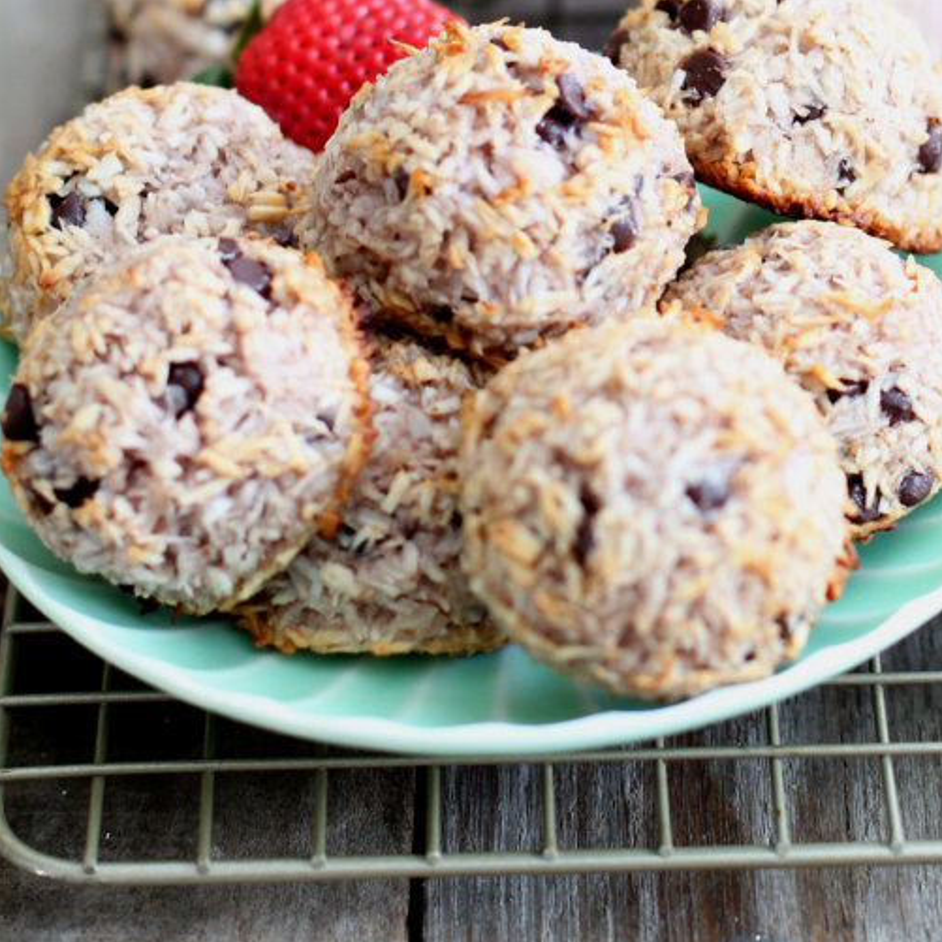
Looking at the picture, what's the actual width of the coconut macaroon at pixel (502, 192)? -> 0.042 m
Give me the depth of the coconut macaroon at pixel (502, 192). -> 0.329 m
